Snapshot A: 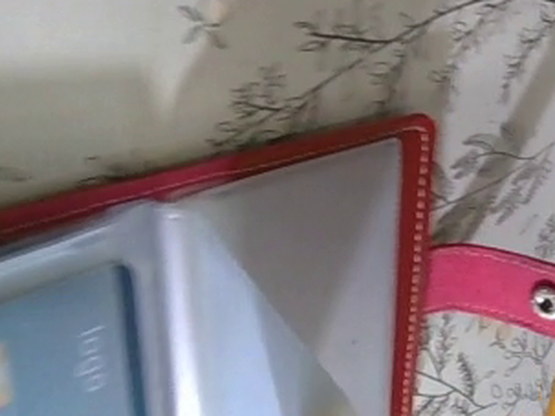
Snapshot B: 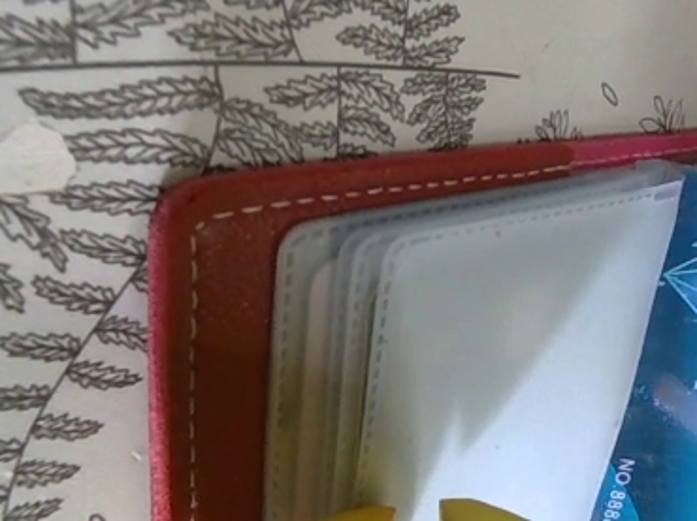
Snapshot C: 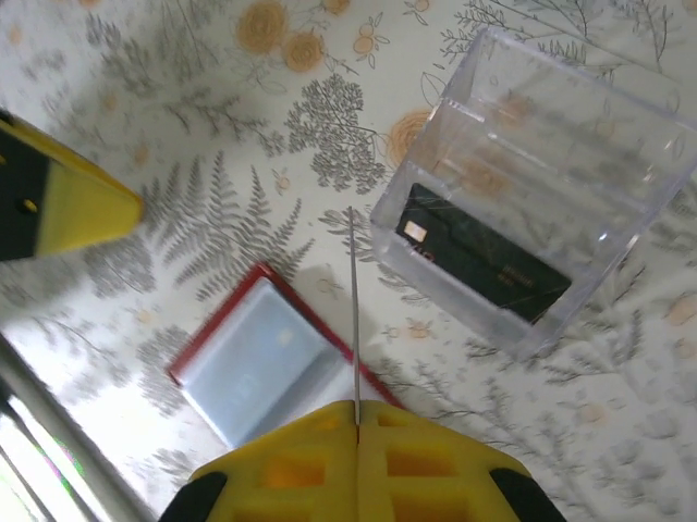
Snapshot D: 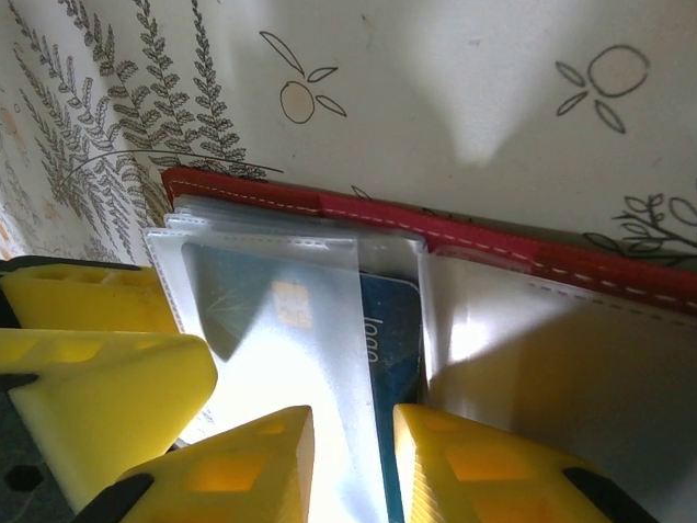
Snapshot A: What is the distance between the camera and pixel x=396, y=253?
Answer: About 17.3 cm.
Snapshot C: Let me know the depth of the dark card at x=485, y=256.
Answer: About 20.3 cm.
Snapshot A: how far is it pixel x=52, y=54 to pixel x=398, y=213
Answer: About 8.7 cm.
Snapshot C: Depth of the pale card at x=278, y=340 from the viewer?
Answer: About 26.0 cm.
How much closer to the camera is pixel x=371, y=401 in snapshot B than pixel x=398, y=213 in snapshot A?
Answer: 8.5 cm.
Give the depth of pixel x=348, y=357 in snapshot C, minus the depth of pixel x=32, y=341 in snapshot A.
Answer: 14.5 cm.
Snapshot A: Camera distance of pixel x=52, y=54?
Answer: About 11.2 cm.
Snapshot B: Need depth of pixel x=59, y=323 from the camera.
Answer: About 6.6 cm.
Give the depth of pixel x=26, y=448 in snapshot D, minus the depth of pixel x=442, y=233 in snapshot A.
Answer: -12.0 cm.
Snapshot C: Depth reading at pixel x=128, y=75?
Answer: About 33.2 cm.
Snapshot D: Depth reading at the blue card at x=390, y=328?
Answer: About 8.3 cm.
